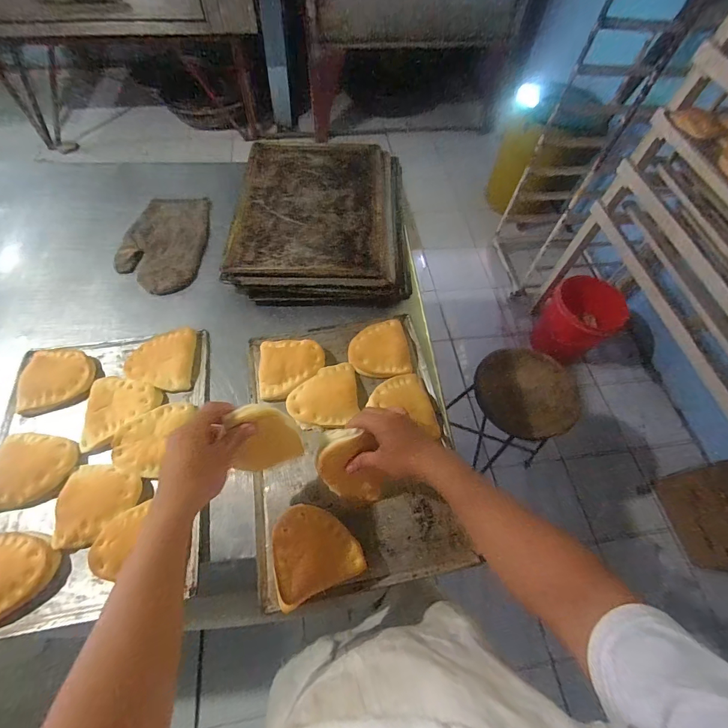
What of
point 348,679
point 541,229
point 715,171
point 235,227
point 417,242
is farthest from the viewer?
point 417,242

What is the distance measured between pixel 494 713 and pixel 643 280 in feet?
4.333

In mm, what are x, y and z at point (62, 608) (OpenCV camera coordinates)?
(-418, 338, 502)

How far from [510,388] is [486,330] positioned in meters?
1.072

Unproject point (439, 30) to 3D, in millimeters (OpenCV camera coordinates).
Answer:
(407, -1804, 1962)

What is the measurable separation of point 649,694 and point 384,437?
0.324 m

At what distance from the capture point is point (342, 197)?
85.7 centimetres

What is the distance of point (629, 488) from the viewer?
1415 mm

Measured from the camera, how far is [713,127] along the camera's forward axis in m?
0.953

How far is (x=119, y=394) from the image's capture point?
0.636 m

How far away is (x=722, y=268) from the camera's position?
1005 mm

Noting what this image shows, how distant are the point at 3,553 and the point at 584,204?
6.151 feet

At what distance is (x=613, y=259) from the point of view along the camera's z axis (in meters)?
1.858

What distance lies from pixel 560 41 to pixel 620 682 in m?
2.002

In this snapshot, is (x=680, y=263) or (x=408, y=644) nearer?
(x=408, y=644)

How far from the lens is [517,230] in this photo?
6.015 ft

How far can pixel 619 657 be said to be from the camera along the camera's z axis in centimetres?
27.9

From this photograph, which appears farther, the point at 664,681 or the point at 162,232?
the point at 162,232

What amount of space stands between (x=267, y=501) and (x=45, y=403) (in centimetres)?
42.5

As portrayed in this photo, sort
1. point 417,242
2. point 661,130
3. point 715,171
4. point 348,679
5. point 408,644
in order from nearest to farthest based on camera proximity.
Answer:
point 348,679 → point 408,644 → point 715,171 → point 661,130 → point 417,242

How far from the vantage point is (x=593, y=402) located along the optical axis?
67.03 inches

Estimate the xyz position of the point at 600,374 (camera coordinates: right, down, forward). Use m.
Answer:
(1.092, 0.048, 1.676)

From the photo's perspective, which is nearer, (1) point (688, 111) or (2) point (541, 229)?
(1) point (688, 111)
